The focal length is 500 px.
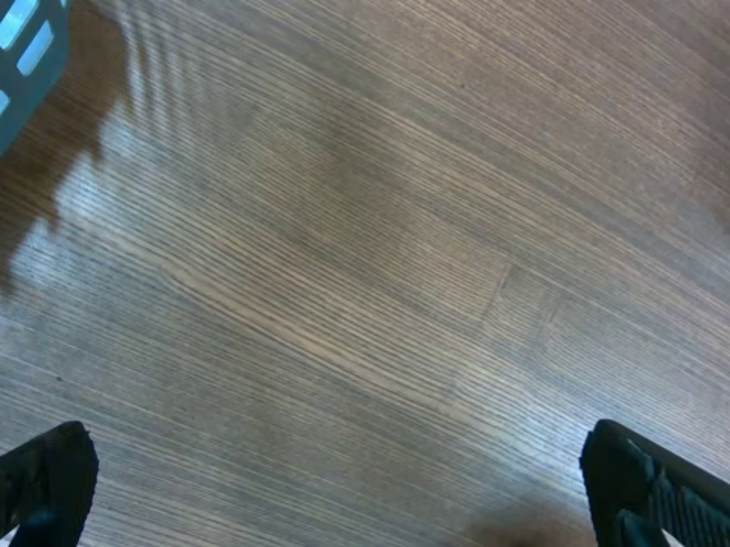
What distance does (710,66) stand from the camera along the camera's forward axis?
33.0 centimetres

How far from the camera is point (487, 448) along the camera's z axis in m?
0.274

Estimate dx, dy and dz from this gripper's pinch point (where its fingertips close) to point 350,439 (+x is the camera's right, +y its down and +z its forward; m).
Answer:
(-0.003, 0.052, 0.159)

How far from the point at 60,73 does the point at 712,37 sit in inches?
15.41

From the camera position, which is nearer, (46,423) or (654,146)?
(46,423)

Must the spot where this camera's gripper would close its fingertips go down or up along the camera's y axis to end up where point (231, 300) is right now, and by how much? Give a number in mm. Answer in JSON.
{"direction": "up", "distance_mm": 21}

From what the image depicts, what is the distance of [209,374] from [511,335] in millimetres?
165

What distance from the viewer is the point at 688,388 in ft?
1.022

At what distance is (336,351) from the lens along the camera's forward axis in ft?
0.835

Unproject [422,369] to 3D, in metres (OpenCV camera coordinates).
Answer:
(0.030, 0.052, 0.266)

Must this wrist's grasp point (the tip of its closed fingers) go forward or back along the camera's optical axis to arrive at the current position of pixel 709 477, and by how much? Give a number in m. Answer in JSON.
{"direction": "back", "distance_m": 0.023}

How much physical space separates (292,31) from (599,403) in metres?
0.272

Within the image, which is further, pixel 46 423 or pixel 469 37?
pixel 469 37

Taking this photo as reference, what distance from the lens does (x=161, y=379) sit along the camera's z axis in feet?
0.761

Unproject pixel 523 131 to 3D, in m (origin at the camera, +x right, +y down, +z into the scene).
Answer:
(0.092, -0.083, 0.290)

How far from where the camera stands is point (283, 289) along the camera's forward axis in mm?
249

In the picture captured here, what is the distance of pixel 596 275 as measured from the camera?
0.979 ft

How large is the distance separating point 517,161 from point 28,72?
0.244 metres

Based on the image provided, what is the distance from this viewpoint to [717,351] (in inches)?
12.54

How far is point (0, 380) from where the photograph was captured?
0.214 m

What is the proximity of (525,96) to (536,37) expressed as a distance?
0.124 ft

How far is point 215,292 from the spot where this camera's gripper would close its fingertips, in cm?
16.3

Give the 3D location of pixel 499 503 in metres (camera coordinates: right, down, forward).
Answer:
(0.074, 0.127, 0.274)

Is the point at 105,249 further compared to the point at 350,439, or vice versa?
the point at 350,439

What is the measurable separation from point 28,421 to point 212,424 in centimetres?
8.2

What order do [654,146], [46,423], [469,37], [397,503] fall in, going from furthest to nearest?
[654,146]
[469,37]
[397,503]
[46,423]

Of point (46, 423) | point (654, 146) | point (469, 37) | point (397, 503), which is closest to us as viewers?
point (46, 423)
